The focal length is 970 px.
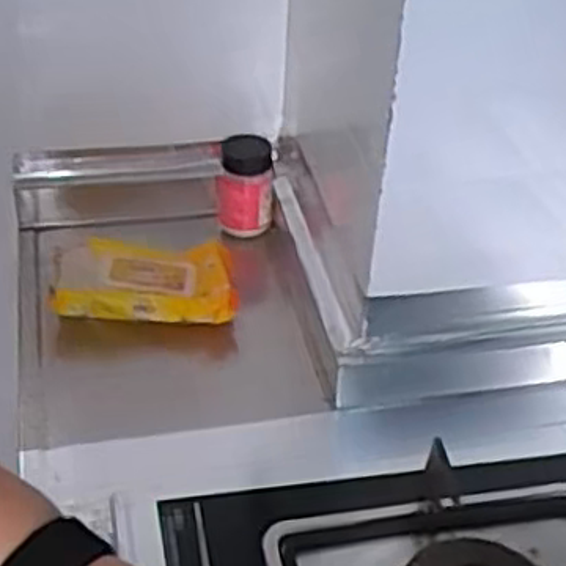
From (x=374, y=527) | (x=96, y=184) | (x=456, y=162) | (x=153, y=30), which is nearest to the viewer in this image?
(x=374, y=527)

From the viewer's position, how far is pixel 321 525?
77.2 cm

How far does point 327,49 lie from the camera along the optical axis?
126.3 centimetres

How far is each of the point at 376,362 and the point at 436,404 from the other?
0.263 feet

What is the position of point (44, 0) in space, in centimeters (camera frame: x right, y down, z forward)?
(-35.6, -42.2, 145.4)

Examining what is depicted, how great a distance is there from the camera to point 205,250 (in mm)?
1010

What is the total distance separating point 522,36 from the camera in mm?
791

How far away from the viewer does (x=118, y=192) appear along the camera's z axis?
1.095 m

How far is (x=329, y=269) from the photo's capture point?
3.170ft

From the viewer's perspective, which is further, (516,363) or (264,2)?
(264,2)

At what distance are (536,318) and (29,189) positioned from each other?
0.564 meters

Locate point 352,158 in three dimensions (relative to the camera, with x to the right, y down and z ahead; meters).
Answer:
(0.077, -0.137, 1.065)

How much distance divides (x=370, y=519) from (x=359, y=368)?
14.8 centimetres

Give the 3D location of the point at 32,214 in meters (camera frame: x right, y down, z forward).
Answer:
(-0.283, -0.077, 1.096)

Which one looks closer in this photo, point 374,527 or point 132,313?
point 374,527

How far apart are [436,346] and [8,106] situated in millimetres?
1009

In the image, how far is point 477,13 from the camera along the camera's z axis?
30.49 inches

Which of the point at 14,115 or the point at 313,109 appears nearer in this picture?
the point at 313,109

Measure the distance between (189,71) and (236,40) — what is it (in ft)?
0.427

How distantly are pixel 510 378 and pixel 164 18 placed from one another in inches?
31.18

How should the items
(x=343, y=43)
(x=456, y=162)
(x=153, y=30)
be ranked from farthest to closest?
(x=153, y=30)
(x=343, y=43)
(x=456, y=162)

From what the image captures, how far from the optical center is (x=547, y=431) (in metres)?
0.889

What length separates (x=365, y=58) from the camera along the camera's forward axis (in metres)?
1.246
